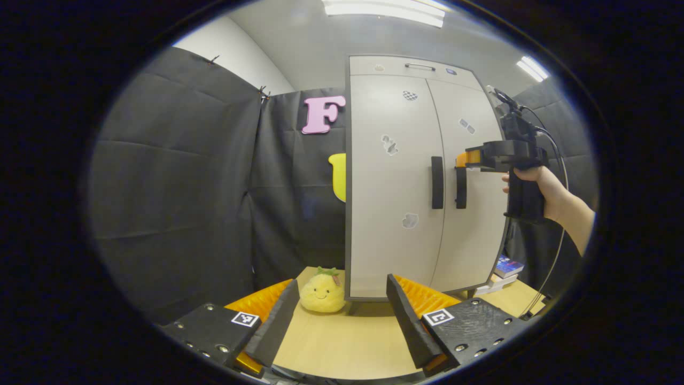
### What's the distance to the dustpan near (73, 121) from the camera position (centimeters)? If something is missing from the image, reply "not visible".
not visible

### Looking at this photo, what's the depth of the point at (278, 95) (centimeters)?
97.6

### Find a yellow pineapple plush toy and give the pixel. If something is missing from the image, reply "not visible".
(322, 292)

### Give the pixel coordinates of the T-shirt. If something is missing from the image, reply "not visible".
not visible

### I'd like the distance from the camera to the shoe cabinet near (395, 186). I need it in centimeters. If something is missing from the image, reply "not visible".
43.2

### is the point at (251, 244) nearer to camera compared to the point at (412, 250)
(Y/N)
N

